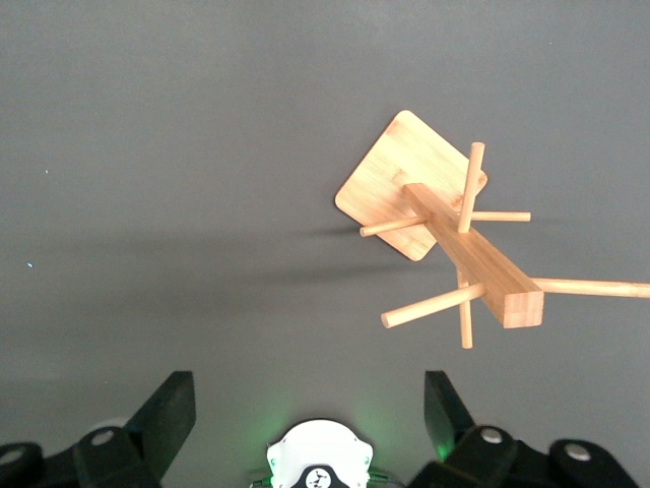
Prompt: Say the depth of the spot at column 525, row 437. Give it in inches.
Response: Approximately 28.1 in.

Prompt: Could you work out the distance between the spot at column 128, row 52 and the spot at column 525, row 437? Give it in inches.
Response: Best guess: 34.8 in.

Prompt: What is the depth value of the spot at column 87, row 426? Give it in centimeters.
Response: I'd say 68.7 cm.

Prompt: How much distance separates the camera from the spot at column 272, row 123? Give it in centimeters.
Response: Close to 52.7 cm.

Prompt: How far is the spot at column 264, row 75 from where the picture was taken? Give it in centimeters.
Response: 50.7 cm from the camera.

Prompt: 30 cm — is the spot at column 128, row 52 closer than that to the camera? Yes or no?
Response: No

